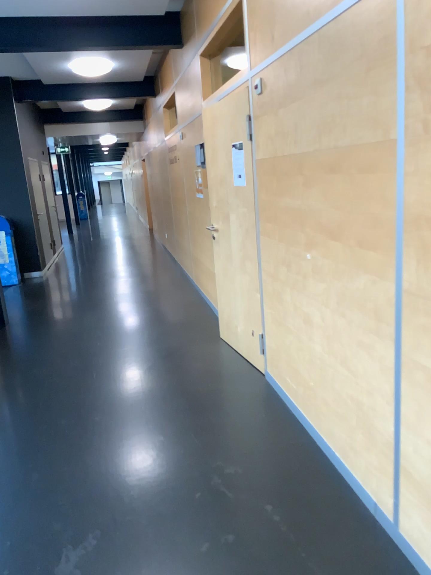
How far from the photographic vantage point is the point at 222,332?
4320 millimetres

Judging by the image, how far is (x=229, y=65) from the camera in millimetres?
4199

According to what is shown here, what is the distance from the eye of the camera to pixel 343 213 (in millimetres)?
2000

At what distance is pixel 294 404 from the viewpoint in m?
2.96

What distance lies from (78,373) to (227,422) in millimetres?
1494

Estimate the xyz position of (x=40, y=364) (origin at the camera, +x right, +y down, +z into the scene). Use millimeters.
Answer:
(-1505, 714, 4094)

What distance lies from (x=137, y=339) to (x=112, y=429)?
5.27 ft

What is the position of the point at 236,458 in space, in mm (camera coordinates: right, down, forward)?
(113, 944, 2529)

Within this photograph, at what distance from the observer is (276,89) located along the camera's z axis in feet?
8.48

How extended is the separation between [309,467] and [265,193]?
163cm

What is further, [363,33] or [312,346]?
[312,346]

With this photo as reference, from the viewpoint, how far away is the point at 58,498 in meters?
2.31

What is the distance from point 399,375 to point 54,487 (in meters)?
1.78

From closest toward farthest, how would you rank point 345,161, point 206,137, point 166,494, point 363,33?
point 363,33 → point 345,161 → point 166,494 → point 206,137

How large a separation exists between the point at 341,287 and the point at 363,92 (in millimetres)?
810

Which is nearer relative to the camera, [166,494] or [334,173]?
[334,173]

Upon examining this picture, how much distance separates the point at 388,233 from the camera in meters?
1.68

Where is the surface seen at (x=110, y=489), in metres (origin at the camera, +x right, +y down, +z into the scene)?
(-0.52, 1.03, 2.35)

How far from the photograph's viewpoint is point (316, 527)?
78.4 inches

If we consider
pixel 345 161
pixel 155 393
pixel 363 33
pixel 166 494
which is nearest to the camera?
pixel 363 33

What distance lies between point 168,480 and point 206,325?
2.44 metres

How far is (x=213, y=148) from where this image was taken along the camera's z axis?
3734 millimetres

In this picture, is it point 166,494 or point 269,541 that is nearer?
point 269,541
